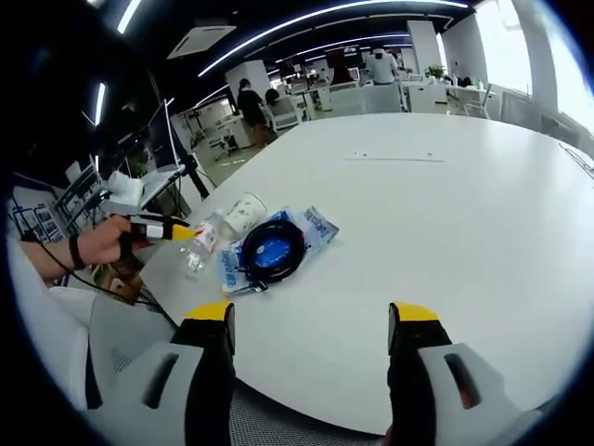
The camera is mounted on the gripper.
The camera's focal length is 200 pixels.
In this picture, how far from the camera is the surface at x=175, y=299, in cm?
31.1 cm
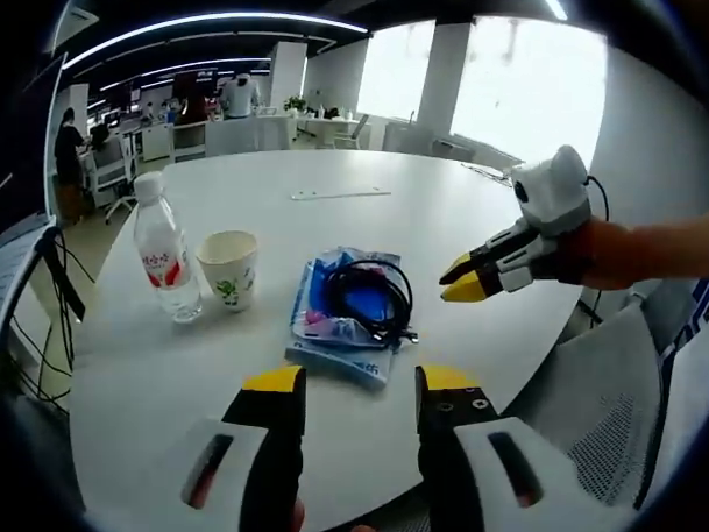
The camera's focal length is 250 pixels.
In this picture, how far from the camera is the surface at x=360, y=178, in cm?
77.1 cm
